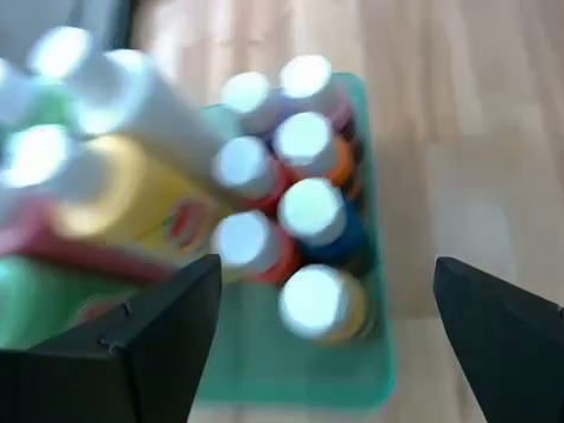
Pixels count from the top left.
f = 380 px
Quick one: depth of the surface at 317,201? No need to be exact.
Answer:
0.18 metres
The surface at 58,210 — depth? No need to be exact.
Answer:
0.18 metres
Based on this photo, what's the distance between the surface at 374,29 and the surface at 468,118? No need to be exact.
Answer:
0.12 metres
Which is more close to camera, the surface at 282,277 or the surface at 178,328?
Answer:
The surface at 178,328
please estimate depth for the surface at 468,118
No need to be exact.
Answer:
0.27 metres
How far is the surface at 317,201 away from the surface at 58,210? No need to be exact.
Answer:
0.12 metres
